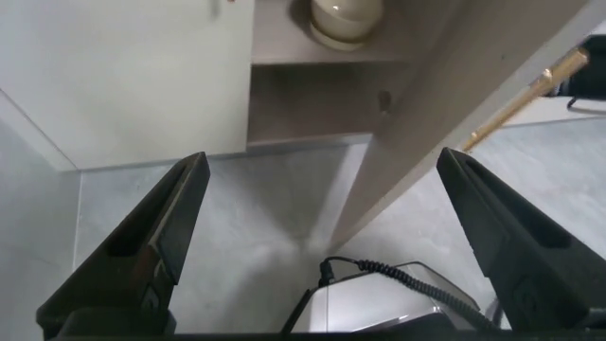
Estimate the true distance between the surface at <16, 65> and the surface at <162, 149>. In inches, please. Answer: 11.5 inches or so.
How far into the scene is the surface at <16, 65>, counting from the camera (inches)? Answer: I'd estimate 16.9 inches.
Given the surface at <493, 163> and the surface at <162, 149>, return the one closer to the camera. Answer: the surface at <162, 149>
